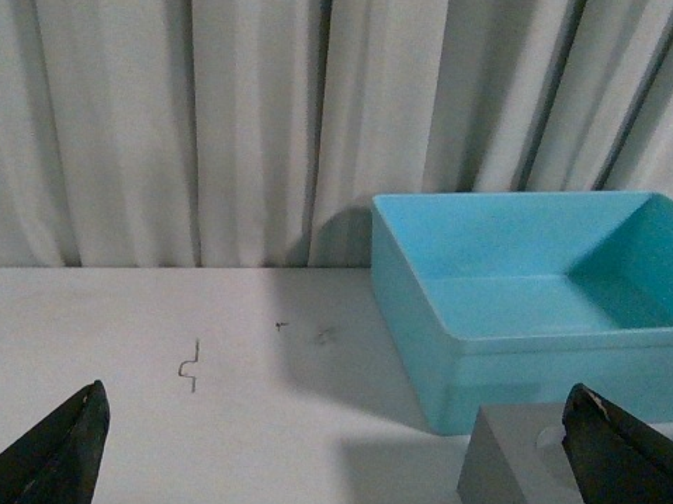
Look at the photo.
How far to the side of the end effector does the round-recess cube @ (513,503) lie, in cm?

The left/right gap between the gripper fingers and the round-recess cube @ (513,503) measures 12.2 centimetres to the right.

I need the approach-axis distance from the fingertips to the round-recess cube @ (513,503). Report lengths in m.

Only counting the approach direction, the round-recess cube @ (513,503) is forward of the fingertip plane by 0.121 metres.

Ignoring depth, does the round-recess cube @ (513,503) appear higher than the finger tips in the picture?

No.

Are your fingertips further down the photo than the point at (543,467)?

No.

